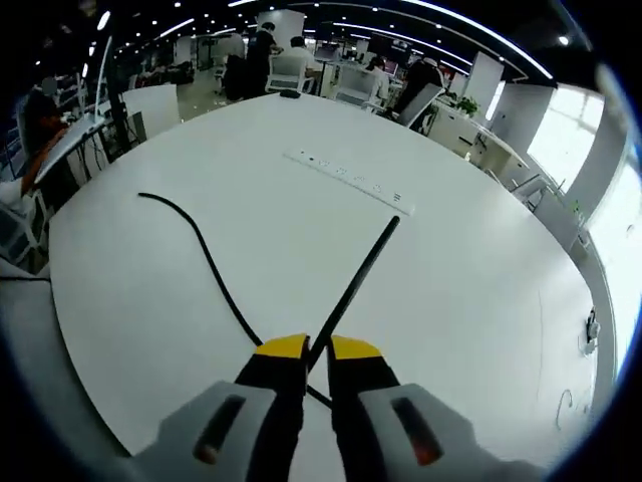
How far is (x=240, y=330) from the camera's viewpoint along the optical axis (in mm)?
201

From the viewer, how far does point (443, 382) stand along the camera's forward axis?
189 millimetres

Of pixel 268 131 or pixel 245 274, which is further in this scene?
pixel 268 131

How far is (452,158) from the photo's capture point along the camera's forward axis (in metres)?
0.67

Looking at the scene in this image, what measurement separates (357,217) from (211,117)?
608 mm

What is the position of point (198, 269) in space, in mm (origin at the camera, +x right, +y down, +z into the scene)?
(-156, 33, 235)

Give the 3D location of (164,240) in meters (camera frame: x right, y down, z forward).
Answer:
(-0.231, -0.004, 0.249)

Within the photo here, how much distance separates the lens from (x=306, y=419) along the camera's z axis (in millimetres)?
154

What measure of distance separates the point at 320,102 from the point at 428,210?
698 millimetres

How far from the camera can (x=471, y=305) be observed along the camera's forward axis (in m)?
0.27

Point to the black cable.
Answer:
(354,279)

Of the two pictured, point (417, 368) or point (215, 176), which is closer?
point (417, 368)

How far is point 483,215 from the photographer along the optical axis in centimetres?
44.5

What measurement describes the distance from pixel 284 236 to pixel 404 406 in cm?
26.2

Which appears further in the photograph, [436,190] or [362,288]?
[436,190]

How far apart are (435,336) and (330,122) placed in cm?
65.7

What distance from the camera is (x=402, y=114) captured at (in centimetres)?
102.1

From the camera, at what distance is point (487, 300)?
27.6cm
